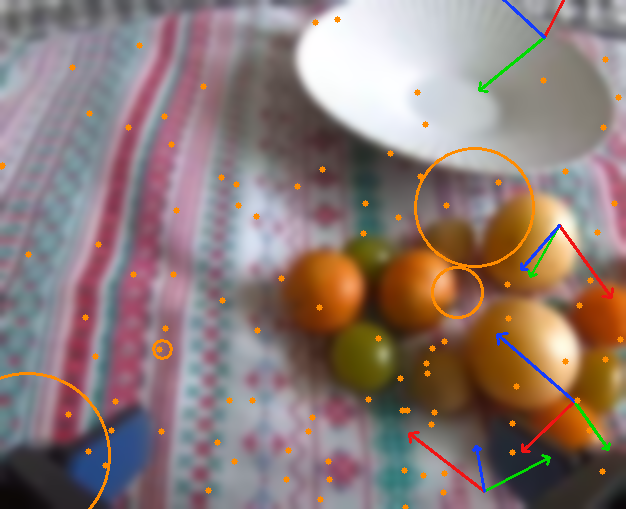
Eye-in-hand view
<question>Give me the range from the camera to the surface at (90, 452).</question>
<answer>4.1 inches</answer>
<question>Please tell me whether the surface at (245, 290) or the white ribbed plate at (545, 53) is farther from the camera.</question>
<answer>The white ribbed plate at (545, 53)</answer>
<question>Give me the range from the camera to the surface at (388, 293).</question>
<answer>8.9 inches</answer>
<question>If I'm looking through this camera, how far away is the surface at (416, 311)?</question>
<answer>8.8 inches</answer>
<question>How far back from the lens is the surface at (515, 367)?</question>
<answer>7.6 inches</answer>
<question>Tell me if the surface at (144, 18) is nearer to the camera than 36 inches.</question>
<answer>Yep</answer>
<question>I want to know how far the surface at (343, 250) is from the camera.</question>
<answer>10.0 inches</answer>
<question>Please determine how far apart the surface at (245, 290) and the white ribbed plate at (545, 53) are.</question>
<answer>11.0 inches</answer>
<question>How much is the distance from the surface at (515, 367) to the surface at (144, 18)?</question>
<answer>16.3 inches</answer>
